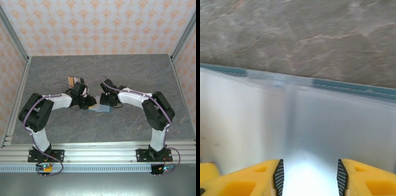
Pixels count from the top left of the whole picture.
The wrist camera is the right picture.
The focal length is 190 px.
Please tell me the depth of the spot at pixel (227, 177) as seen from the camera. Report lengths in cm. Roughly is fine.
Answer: 7 cm
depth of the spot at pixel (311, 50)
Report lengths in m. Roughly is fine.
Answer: 0.11 m
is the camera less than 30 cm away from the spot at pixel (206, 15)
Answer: yes
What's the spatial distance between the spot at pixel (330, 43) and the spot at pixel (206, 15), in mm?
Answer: 84 mm
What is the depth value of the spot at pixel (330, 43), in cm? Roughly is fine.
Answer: 10 cm
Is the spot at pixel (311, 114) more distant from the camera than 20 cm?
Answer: no
